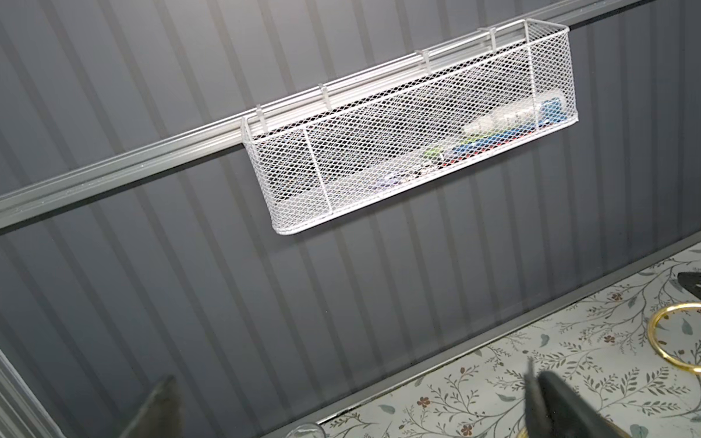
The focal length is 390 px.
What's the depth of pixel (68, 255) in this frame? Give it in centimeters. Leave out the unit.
52.4
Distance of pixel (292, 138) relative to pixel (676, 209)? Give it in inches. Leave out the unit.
29.7
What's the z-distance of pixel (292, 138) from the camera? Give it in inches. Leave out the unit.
15.9
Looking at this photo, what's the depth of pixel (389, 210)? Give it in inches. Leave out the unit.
23.7
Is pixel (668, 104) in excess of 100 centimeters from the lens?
no
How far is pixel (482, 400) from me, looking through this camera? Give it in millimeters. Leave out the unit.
611
